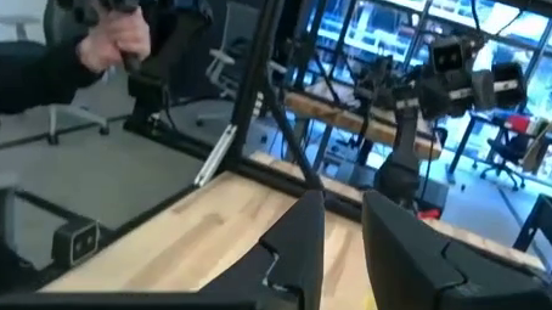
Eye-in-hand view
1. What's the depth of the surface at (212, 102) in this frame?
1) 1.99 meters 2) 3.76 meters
2
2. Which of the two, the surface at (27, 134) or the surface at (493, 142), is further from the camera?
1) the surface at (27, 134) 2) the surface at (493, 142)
2
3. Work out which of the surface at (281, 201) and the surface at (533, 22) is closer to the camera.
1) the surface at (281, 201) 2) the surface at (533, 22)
1
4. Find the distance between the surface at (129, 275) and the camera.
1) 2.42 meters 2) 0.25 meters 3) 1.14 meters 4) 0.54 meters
4
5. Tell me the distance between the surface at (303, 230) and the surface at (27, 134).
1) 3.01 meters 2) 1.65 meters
1
